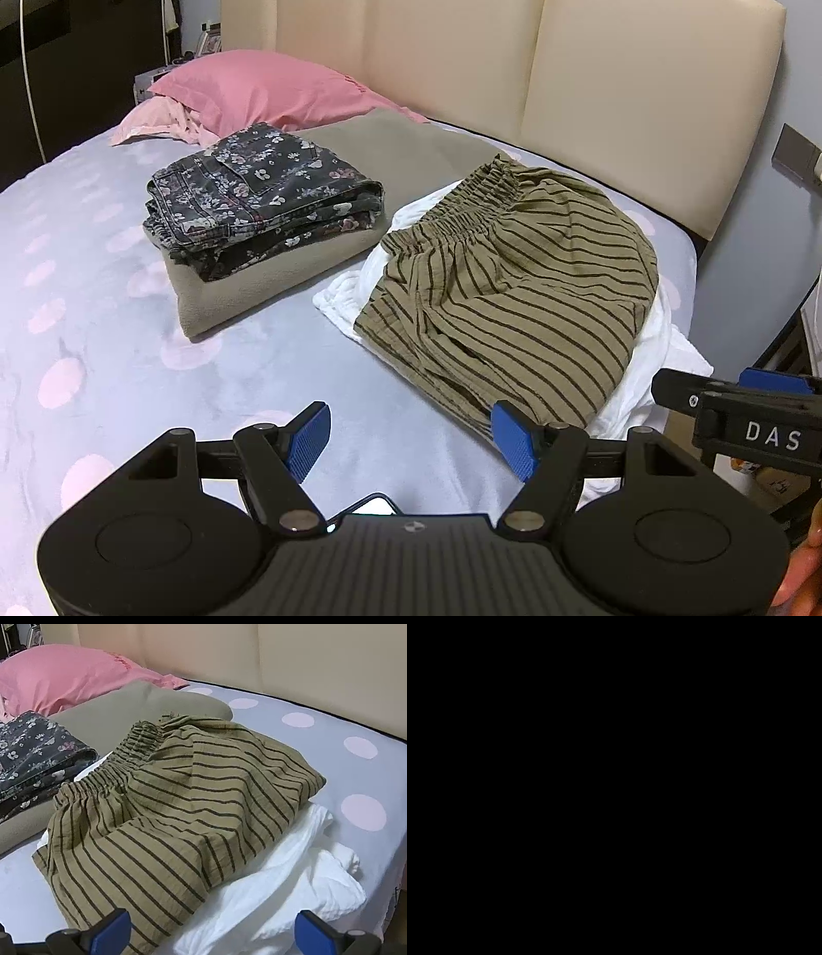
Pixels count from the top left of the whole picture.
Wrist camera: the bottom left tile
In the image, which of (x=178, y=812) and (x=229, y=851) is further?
(x=178, y=812)

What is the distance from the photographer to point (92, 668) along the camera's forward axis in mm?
772

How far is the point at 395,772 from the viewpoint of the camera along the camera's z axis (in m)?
0.47

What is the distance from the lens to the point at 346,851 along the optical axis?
0.29 metres

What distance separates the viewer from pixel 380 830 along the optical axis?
1.194ft

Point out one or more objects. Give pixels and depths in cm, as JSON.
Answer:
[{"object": "rumpled white garment", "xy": [276, 905], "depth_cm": 22.6}, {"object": "striped shorts", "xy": [176, 814], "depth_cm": 28.5}, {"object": "headboard", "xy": [263, 631], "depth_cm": 65.6}]

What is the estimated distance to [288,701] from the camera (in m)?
0.72

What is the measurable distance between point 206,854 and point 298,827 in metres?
0.10

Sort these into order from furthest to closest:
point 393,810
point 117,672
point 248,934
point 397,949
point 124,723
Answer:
point 117,672 > point 124,723 > point 393,810 > point 248,934 > point 397,949

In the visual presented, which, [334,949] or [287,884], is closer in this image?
[334,949]

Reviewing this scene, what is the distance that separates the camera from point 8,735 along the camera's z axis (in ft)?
1.60

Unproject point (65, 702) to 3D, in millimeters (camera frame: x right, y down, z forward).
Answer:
(-324, -212, 701)

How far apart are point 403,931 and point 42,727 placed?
0.96m

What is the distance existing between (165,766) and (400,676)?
47.7 centimetres

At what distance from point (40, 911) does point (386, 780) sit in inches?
20.07

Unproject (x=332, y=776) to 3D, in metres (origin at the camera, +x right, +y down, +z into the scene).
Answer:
(0.192, -0.023, 0.457)

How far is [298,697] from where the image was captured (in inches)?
27.09

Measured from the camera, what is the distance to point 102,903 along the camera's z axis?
20.4 cm
